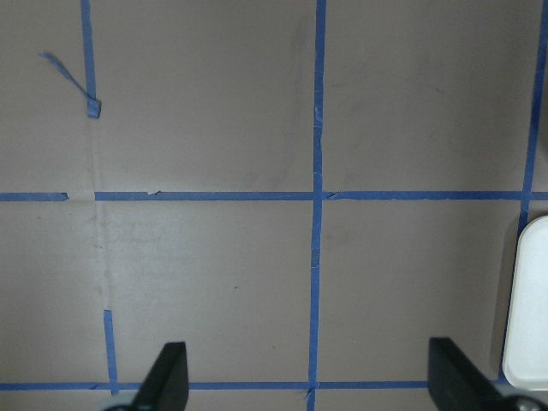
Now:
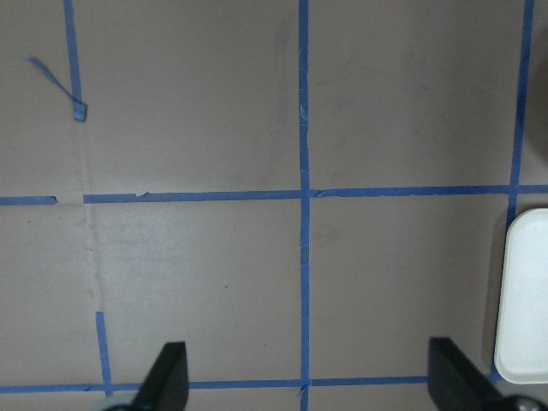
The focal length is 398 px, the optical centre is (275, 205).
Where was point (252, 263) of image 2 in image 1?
[262, 264]
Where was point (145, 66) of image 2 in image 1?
[161, 64]
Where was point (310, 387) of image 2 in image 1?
[317, 390]
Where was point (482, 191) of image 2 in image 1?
[495, 197]
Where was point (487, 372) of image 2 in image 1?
[495, 377]
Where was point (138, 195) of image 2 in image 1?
[150, 193]
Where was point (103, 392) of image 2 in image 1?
[108, 391]
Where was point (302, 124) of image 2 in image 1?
[317, 126]
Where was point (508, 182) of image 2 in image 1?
[521, 189]
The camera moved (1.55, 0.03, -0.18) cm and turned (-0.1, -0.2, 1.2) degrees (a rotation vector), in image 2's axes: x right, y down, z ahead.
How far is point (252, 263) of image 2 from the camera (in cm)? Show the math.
In image 1: (262, 264)
Lens distortion: small
Corrected for the turn = (262, 264) rotated by (0.1, 0.2, -1.2) degrees = (265, 264)
Shift in x = 265 - 252 = 13 px
Pixels from centre = 265 - 275 = -10 px
Depth = (focal length · move right - pixels from centre · move ahead) / shift = (398 · 1.55 - (-10) · (-0.18)) / 13 = (616.9 - 1.8) / 13 = 615.1 / 13 = 47.3 cm
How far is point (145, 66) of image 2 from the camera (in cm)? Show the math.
In image 1: (161, 64)
Lens distortion: small
Corrected for the turn = (161, 64) rotated by (0.1, 0.2, -1.2) degrees = (159, 66)
Shift in x = 159 - 145 = 14 px
Pixels from centre = 159 - 275 = -116 px
Depth = (focal length · move right - pixels from centre · move ahead) / shift = (398 · 1.55 - (-116) · (-0.18)) / 14 = (616.9 - 20.88) / 14 = 596.02 / 14 = 42.6 cm
